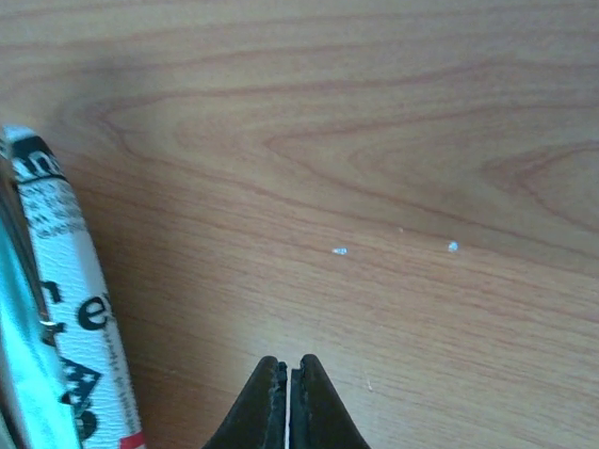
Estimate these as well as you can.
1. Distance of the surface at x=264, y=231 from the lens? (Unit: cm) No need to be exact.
It's 14 cm away.
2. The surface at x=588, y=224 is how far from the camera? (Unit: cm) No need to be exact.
Roughly 12 cm.
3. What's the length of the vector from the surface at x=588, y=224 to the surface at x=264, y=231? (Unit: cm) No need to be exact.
Somewhere around 10 cm.
